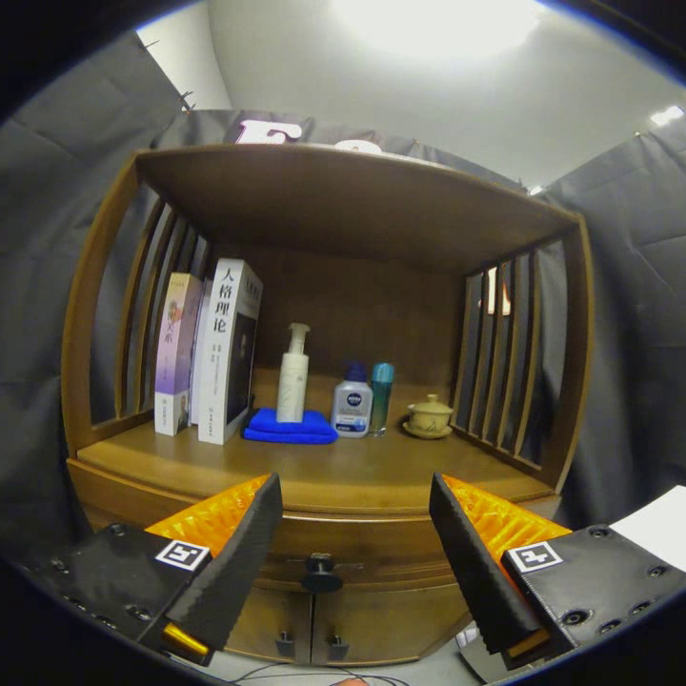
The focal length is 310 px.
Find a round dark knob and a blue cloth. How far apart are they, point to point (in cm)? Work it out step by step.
Round dark knob: at (322, 582), depth ~ 20.1 cm
Blue cloth: at (309, 432), depth ~ 41.9 cm
Offset in the image plane ~ 11.3 cm
Depth offset = 41.9 - 20.1 = 21.8 cm
Distance = sqrt(offset in the image plane**2 + depth offset**2) = sqrt(11.3**2 + 21.8**2) = 24.6 cm
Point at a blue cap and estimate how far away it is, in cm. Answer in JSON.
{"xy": [381, 373], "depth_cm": 50.3}
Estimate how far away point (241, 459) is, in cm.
31.8
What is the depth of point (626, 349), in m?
0.82
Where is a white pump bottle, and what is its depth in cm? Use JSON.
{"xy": [292, 377], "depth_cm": 46.7}
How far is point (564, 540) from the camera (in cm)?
6.4
